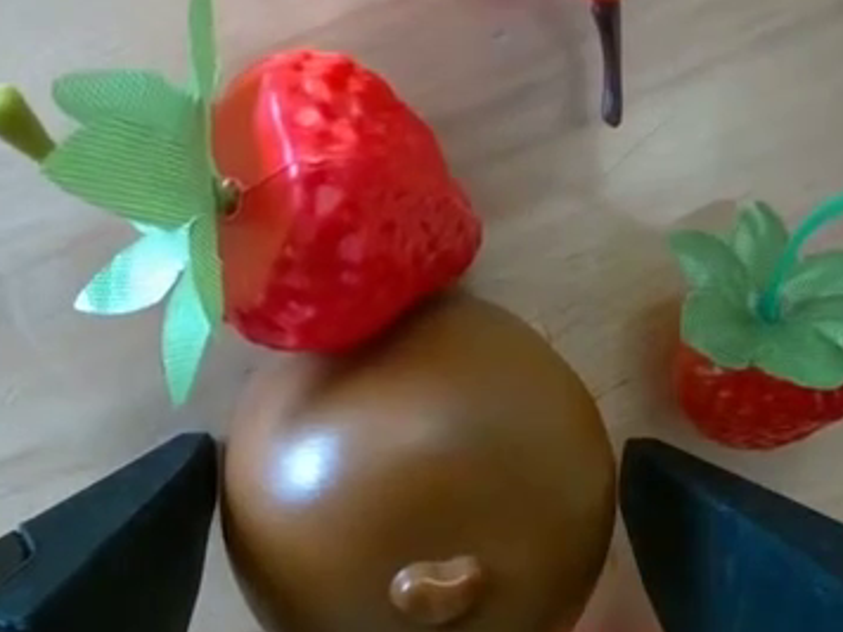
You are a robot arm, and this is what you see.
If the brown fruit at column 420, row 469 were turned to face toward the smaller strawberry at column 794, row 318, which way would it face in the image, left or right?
right

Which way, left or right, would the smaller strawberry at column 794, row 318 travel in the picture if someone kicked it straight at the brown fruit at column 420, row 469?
left

